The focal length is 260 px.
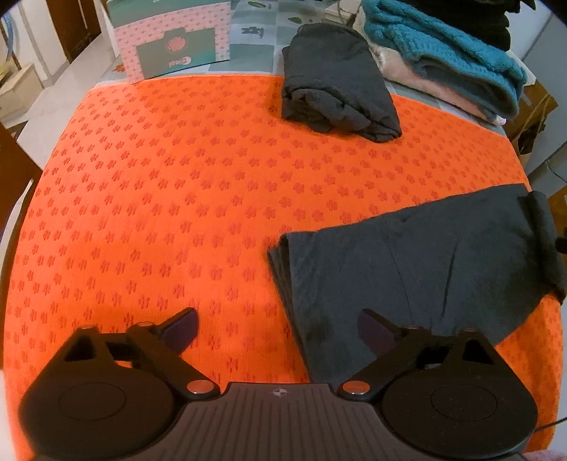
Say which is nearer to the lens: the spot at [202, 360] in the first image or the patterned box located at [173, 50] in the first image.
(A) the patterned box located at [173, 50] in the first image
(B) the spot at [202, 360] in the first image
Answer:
B
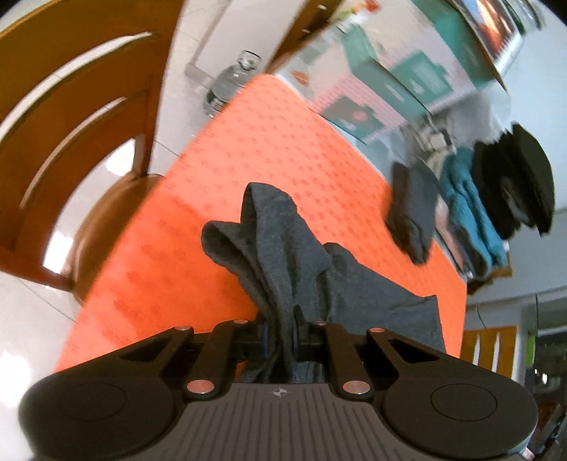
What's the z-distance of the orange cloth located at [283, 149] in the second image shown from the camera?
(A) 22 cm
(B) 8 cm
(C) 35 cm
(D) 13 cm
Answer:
C
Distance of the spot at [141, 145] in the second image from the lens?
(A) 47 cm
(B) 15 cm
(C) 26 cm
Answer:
A
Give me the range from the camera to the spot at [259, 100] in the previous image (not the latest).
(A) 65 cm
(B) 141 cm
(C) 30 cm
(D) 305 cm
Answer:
C
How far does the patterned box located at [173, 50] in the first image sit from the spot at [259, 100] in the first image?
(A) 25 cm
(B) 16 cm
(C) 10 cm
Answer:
B
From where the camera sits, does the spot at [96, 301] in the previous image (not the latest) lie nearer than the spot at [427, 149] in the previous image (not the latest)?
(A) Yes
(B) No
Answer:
A
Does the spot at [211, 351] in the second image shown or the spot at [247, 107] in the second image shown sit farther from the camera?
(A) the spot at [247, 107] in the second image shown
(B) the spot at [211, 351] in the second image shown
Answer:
A
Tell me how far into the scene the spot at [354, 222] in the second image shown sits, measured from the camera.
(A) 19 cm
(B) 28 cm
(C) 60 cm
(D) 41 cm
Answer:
D
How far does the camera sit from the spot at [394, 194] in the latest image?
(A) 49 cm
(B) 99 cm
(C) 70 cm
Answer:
A
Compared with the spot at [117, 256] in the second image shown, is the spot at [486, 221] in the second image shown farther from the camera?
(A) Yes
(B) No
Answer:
A
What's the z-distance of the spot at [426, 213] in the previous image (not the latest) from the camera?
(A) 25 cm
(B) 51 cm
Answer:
A
